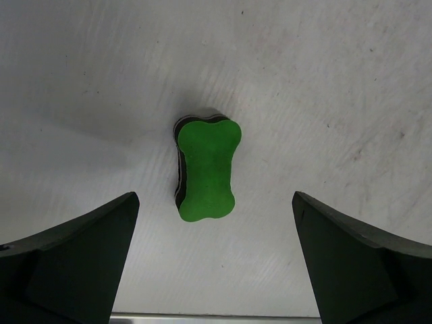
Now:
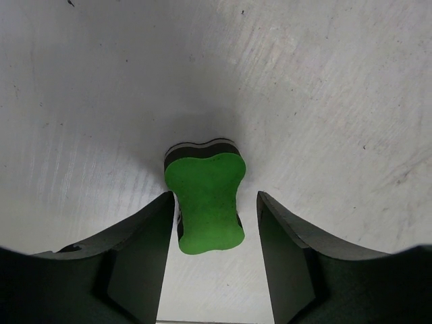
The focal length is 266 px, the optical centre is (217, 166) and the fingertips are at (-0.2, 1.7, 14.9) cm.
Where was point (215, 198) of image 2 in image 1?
[215, 161]
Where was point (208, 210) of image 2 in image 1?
[208, 173]
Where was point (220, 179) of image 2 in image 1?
[221, 142]
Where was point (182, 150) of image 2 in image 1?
[191, 118]
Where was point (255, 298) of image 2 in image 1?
[246, 282]
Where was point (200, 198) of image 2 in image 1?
[203, 159]
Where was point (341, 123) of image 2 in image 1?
[311, 103]
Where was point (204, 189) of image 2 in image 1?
[208, 151]
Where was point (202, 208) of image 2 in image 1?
[204, 170]
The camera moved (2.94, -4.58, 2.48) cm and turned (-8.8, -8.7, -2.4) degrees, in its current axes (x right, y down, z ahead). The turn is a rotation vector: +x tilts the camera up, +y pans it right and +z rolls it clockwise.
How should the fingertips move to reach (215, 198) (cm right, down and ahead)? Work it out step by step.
In image 1: (215, 161)
Lens distortion: small
With the camera's turn undone = (215, 161) rotated by (8.8, 8.7, 2.4) degrees = (257, 120)
Disparity in y = 120 - 198 = -78 px
Pixels from centre = 120 - 166 = -46 px
Depth = (focal length * move down - pixels from centre * move ahead) / disparity = (266 * (-4.58) - (-46) * 2.48) / (-78) = (-1218.28 - (-114.08)) / (-78) = -1104.2 / (-78) = 14.2 cm
Right of the camera = (x - centre x) * depth / focal length = (215 - 217) * 14.2 / 266 = -0.1 cm
Down from the camera = (y - centre y) * depth / focal length = (198 - 166) * 14.2 / 266 = 1.7 cm
Offset = (right, down, depth) - fingertips = (-0.1, 1.7, 14.2) - (-0.2, 1.7, 14.9) = (0.1, 0.0, -0.7) cm
Between the fingers? yes
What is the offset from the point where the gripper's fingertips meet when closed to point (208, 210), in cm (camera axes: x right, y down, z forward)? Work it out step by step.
In image 1: (208, 173)
Lens distortion: small
With the camera's turn undone = (208, 173) rotated by (8.8, 8.7, 2.4) degrees = (249, 132)
Disparity in y = 132 - 210 = -78 px
Pixels from centre = 132 - 166 = -34 px
Depth = (focal length * move down - pixels from centre * move ahead) / disparity = (266 * (-4.58) - (-34) * 2.48) / (-78) = (-1218.28 - (-84.32)) / (-78) = -1133.96 / (-78) = 14.5 cm
Right of the camera = (x - centre x) * depth / focal length = (208 - 217) * 14.5 / 266 = -0.5 cm
Down from the camera = (y - centre y) * depth / focal length = (210 - 166) * 14.5 / 266 = 2.4 cm
Offset = (right, down, depth) - fingertips = (-0.5, 2.4, 14.5) - (-0.2, 1.7, 14.9) = (-0.3, 0.7, -0.4) cm
Between the fingers? yes
